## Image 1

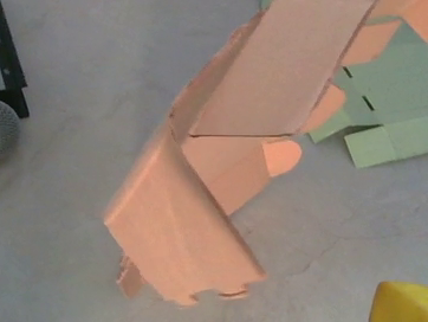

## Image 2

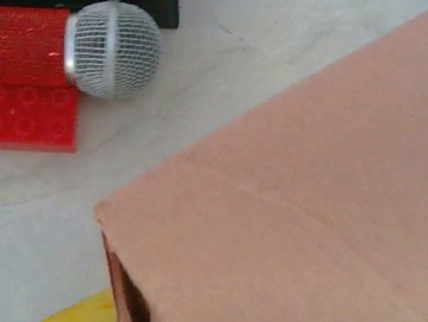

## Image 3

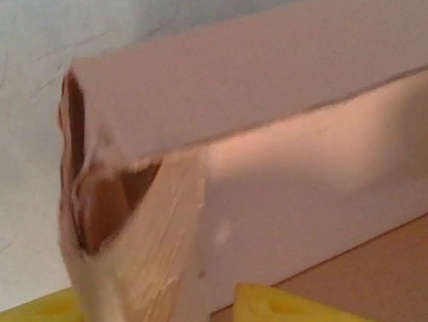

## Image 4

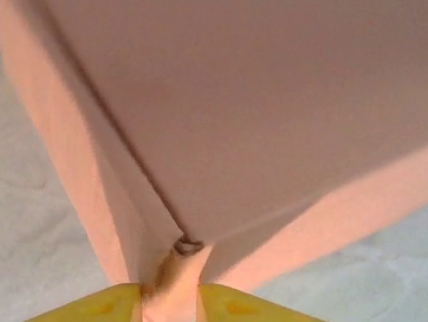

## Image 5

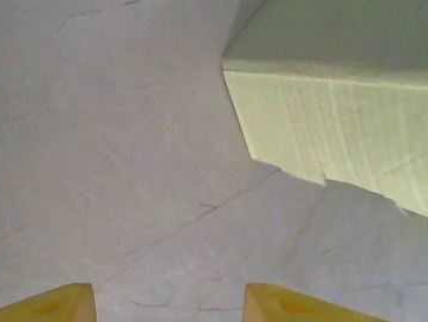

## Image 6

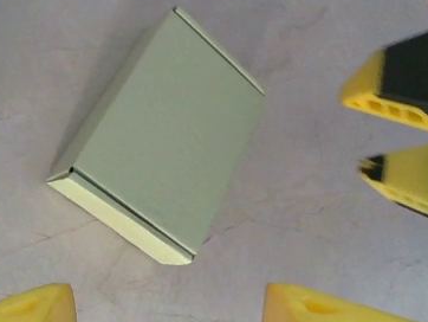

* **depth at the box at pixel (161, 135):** 0.302 metres.
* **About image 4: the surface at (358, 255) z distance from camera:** 0.280 metres.
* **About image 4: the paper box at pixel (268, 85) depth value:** 0.115 metres.
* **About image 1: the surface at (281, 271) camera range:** 0.384 metres.
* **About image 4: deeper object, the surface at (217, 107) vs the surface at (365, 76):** The surface at (365, 76).
